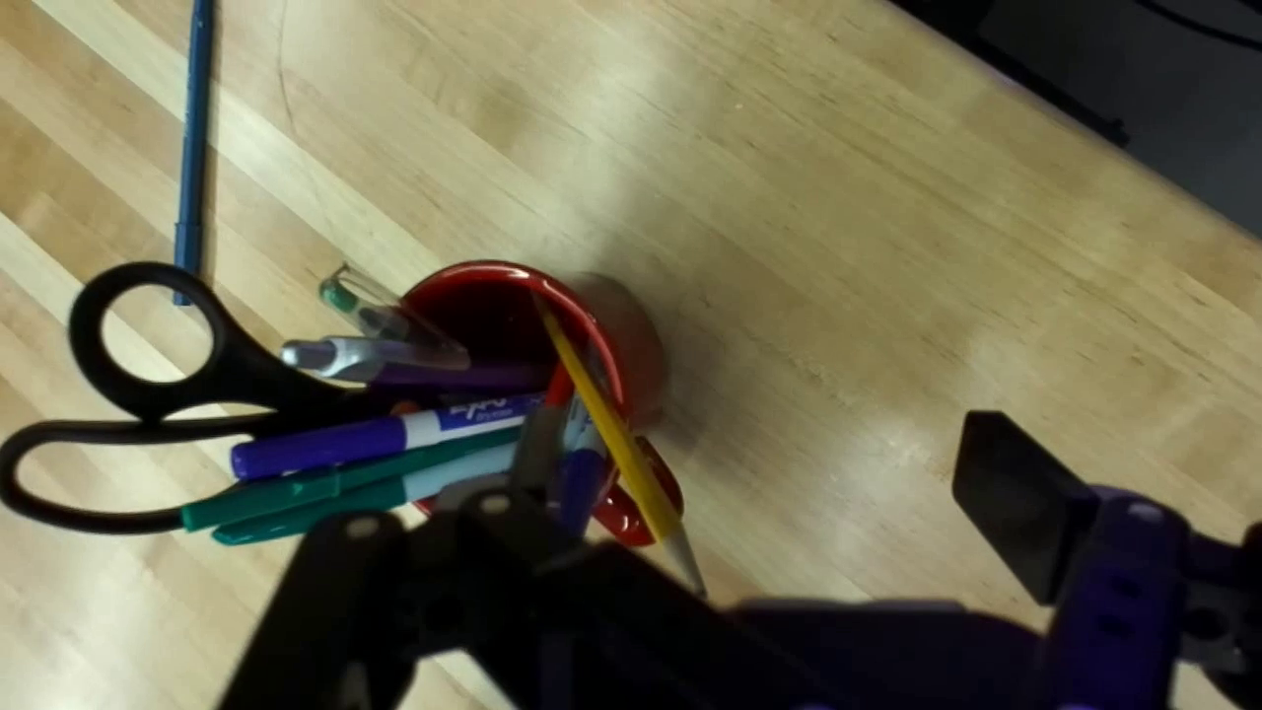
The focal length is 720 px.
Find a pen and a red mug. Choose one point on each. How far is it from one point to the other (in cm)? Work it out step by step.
Pen: at (379, 437), depth ≈ 21.3 cm
Red mug: at (470, 299), depth ≈ 24.4 cm
Difference across the image ≈ 4.8 cm
Depth difference = 24.4 − 21.3 = 3.1 cm
Distance = √(difference across the image² + depth difference²) = √(4.8² + 3.1²) = 5.7 cm
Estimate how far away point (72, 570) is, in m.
0.397
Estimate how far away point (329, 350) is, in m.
0.195
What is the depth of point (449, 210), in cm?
30.8
